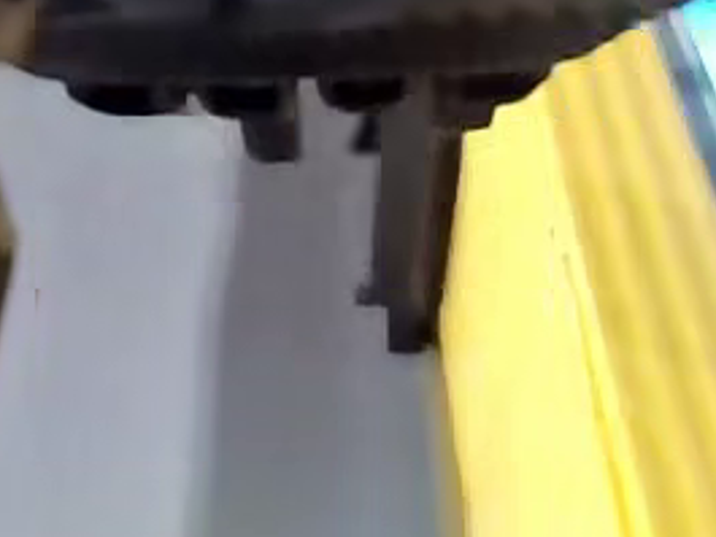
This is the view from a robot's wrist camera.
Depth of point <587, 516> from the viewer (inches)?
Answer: 7.8 inches
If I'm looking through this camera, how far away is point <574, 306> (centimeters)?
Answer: 20.7 centimeters
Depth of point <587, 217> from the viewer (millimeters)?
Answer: 217 millimeters
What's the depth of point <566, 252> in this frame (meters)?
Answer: 0.213 meters
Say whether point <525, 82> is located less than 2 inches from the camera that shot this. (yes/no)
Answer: no
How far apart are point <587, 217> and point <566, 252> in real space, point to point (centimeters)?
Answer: 1.2 centimeters
